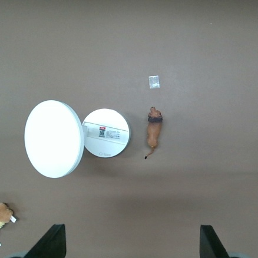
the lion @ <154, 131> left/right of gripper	right
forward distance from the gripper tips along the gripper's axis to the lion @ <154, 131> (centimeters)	36.3
